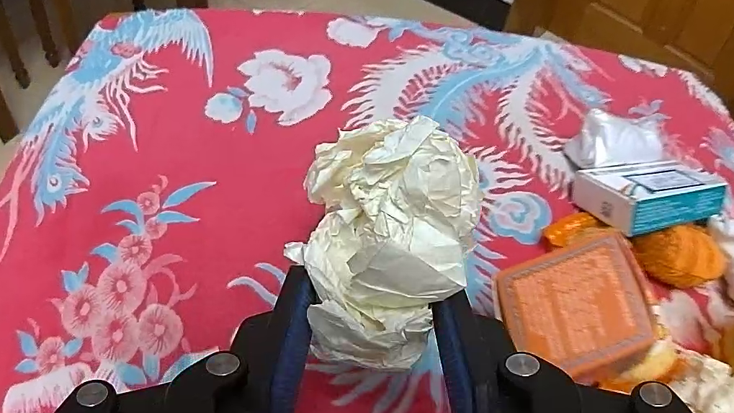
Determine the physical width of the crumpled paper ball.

~0.039m.

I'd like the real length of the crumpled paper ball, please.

~0.065m.

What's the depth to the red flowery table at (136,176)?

~0.204m.

